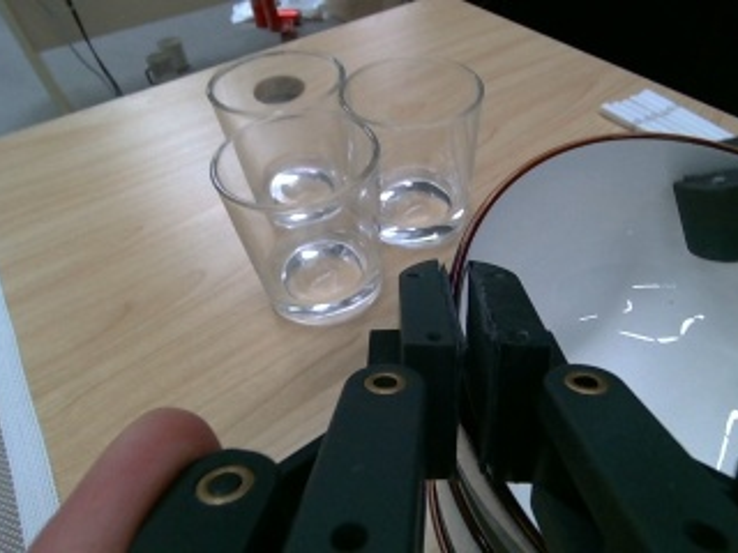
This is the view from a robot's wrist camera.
> closer one? pixel x=556, y=503 / pixel x=494, y=97
Pixel x=556, y=503, I think.
> Pixel x=12, y=153 — depth?
Close to 40.3 cm.
> Could you work out the distance between pixel x=676, y=397 and pixel x=556, y=503?
Best guess: 8.8 cm.
> Tell me how far into the scene pixel x=393, y=296 sits, measured from the camera.
Its depth is about 27.2 cm.
> How far from the camera would you say pixel x=289, y=24 is?
It's about 216.3 cm away.
